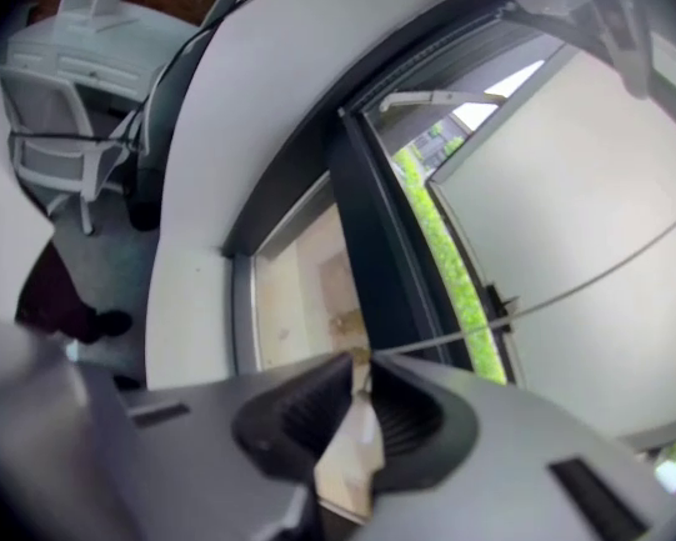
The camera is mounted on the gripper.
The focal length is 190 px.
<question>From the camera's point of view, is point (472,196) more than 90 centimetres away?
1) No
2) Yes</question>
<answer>1)</answer>
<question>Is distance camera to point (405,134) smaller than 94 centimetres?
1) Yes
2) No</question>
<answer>1)</answer>
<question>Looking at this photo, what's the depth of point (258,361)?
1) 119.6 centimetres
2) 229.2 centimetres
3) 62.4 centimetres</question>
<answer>3)</answer>
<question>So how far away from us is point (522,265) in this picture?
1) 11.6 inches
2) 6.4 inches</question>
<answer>1)</answer>
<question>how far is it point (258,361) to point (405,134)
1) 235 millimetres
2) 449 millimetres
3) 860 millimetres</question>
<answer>3)</answer>
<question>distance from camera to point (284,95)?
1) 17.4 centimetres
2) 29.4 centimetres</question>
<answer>2)</answer>
